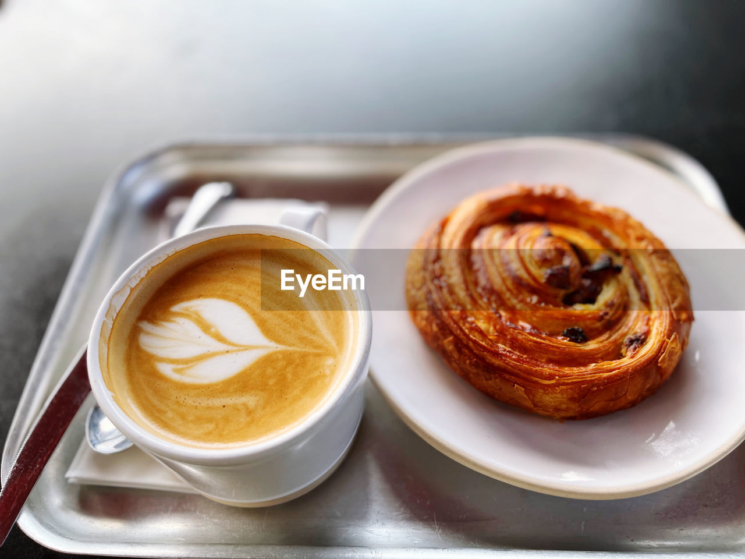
[INFO] the white paper napkin depth: 28.1 centimeters
[INFO] the white paper napkin breadth: 9.1 centimeters
[INFO] the golden brown crust width estimate: 10.7 centimeters
[INFO] the cup rim measured width: 8.7 centimeters
[INFO] camera-to-cappuccino in cup at pixel <228, 343> distance: 25.7 centimeters
[INFO] the white ceramic coffee cup at pixel <260, 458> physical width: 8.9 centimeters
[INFO] the cappuccino in cup at pixel <228, 343> width (real): 8.5 centimeters
[INFO] farther one between the cup rim and the golden brown crust: the golden brown crust
